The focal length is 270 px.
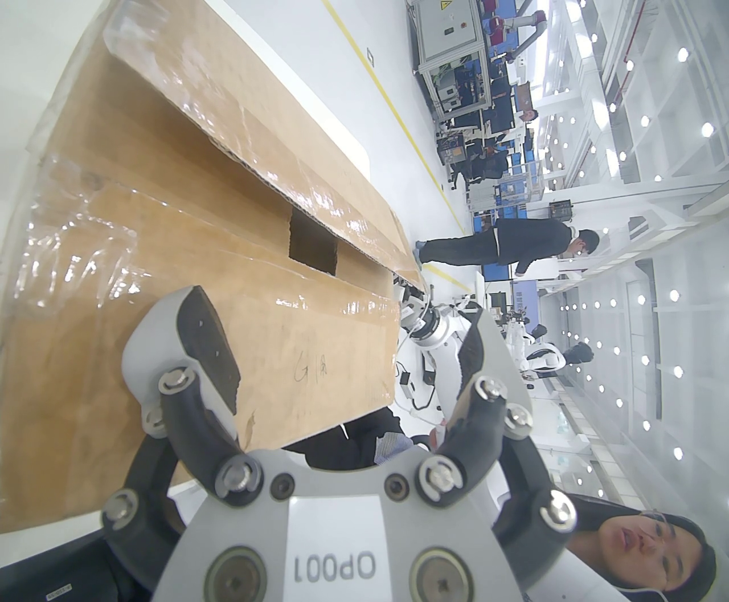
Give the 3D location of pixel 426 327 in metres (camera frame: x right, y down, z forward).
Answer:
(0.138, 0.052, 0.466)

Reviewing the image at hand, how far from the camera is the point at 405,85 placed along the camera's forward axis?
3.226 m

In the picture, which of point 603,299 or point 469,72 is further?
point 603,299

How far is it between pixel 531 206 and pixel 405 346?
6910mm

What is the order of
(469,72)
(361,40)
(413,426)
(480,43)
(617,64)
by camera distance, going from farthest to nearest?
(617,64), (469,72), (480,43), (413,426), (361,40)

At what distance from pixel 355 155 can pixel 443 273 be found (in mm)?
3975

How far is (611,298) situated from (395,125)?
753.0cm

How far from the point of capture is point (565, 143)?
6329mm

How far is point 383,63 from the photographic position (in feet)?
8.580

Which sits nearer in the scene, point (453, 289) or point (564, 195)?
point (453, 289)

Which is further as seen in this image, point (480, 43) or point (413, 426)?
point (480, 43)

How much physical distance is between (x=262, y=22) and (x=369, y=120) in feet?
3.973

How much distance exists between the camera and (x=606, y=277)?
6666mm

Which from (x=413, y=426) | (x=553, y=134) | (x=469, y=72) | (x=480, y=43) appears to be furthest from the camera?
(x=553, y=134)

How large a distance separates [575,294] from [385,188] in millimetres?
7423

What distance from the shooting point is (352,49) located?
2.065m

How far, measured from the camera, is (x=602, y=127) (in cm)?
559.6

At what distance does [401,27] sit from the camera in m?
3.271

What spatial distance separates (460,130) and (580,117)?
4.003 metres

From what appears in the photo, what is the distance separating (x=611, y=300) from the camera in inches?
259.93

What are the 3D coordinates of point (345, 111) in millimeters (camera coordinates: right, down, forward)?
(-3, -1334, 1924)

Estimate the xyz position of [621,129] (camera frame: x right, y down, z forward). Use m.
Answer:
(6.064, -3.679, 5.426)

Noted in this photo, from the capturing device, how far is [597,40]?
16.003ft
